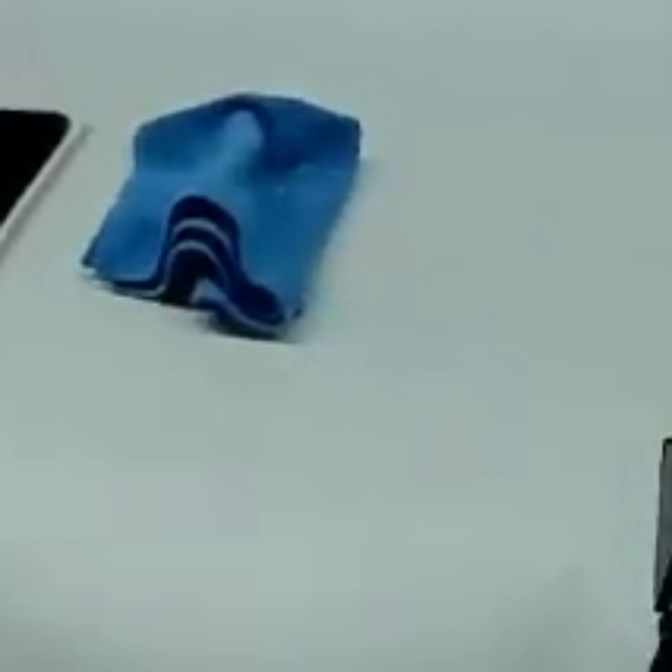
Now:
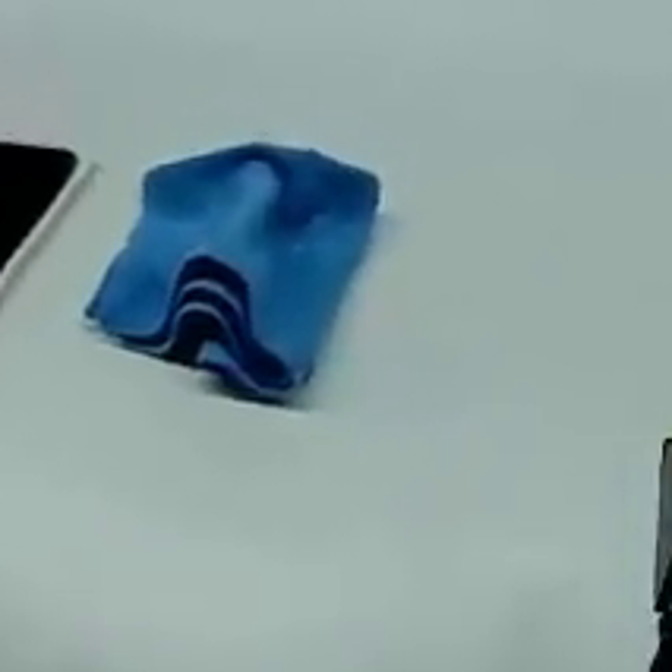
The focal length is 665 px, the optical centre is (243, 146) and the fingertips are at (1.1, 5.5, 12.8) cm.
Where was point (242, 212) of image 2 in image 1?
[229, 158]
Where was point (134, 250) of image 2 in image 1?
[126, 202]
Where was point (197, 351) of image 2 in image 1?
[191, 290]
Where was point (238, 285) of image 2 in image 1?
[227, 223]
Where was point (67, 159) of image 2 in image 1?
[60, 122]
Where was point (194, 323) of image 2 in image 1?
[187, 262]
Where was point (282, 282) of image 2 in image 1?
[269, 222]
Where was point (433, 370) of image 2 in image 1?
[420, 305]
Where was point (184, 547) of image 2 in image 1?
[184, 483]
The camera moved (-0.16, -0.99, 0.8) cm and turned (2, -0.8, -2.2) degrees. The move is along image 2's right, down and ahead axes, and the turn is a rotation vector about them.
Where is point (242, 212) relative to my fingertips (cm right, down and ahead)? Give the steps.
In image 1: (229, 158)
Lens distortion: small
Without the rotation = (229, 158) rotated by (-2, 0.8, 2.2) degrees = (237, 181)
Disparity in y = 181 − 212 = -31 px
Pixels from centre = 181 − 146 = 35 px
Depth = (focal length × move down − pixels from centre × move ahead) ÷ disparity = (665 × (-0.99) − 35 × 0.8) ÷ (-31) = (-658.35 − 28) ÷ (-31) = -686.35 ÷ (-31) = 22.1 cm
Right of the camera = (x − centre x) × depth ÷ focal length = (242 − 243) × 22.1 ÷ 665 = 0.0 cm
Down from the camera = (y − centre y) × depth ÷ focal length = (212 − 146) × 22.1 ÷ 665 = 2.2 cm
From the fingertips = (right, down, depth) − fingertips = (0.0, 2.2, 22.1) − (1.1, 5.5, 12.8) = (-1.1, -3.3, 9.3) cm
Between the fingers? no
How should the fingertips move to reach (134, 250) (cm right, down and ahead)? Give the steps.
In image 1: (126, 202)
Lens distortion: small
Without the rotation = (126, 202) rotated by (-2, 0.8, 2.2) degrees = (133, 221)
Disparity in y = 221 − 250 = -29 px
Pixels from centre = 221 − 146 = 75 px
Depth = (focal length × move down − pixels from centre × move ahead) ÷ disparity = (665 × (-0.99) − 75 × 0.8) ÷ (-29) = (-658.35 − 60) ÷ (-29) = -718.35 ÷ (-29) = 24.8 cm
Right of the camera ≈ -4.2 cm
Down from the camera ≈ 4.0 cm
From the fingertips = (right, down, depth) − fingertips = (-4.2, 4.0, 24.8) − (1.1, 5.5, 12.8) = (-5.3, -1.5, 12.0) cm
Between the fingers? no
